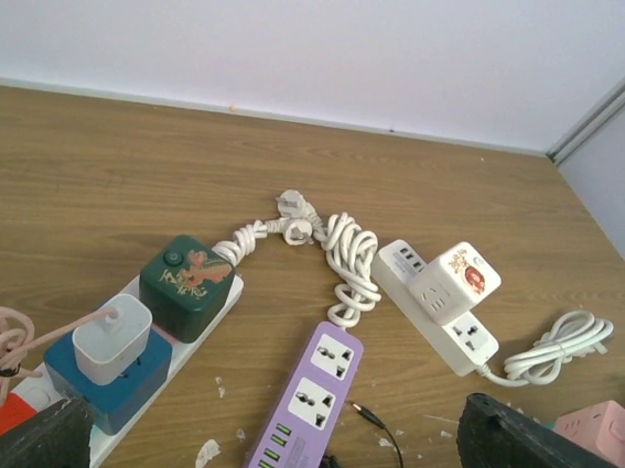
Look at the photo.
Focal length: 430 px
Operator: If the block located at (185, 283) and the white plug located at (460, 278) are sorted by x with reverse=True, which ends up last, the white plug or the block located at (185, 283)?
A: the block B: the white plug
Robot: A
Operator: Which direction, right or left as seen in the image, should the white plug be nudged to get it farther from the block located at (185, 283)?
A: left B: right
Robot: B
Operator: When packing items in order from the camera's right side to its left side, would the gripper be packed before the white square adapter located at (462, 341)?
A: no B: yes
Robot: A
